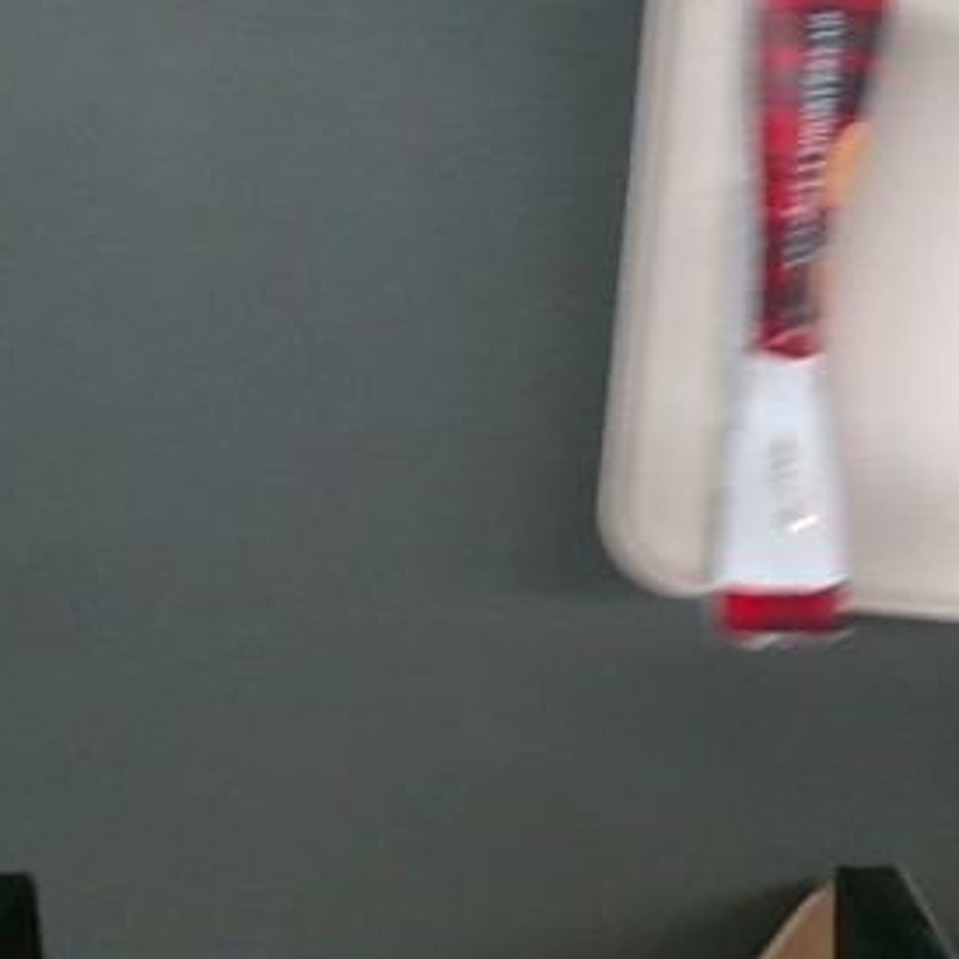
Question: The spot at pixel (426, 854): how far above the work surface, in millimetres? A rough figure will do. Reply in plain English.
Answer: It's 0 mm up.

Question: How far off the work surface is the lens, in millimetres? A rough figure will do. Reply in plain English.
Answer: The camera is at 501 mm.

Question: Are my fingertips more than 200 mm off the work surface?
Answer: Yes.

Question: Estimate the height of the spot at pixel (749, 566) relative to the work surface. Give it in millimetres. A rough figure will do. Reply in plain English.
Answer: It's 82 mm up.

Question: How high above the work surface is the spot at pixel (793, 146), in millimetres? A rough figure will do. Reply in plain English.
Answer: Its height is 96 mm.

